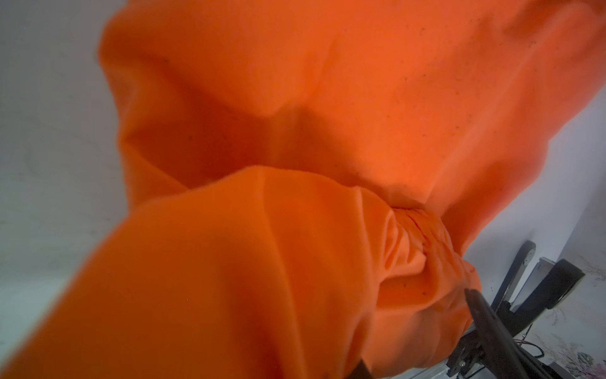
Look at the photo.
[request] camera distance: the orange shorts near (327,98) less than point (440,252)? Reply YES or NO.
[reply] YES
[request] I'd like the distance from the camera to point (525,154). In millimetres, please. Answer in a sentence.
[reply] Looking through the camera, point (525,154) is about 148 mm away.
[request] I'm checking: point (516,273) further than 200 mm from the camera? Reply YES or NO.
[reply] YES
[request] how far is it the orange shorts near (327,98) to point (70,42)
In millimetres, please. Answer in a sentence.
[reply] Measured point to point, the orange shorts near (327,98) and point (70,42) are 86 mm apart.
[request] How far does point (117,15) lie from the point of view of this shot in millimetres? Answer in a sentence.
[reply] The camera is separated from point (117,15) by 66 mm.
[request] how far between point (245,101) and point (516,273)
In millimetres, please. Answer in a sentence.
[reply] The direct distance between point (245,101) and point (516,273) works out to 462 mm.
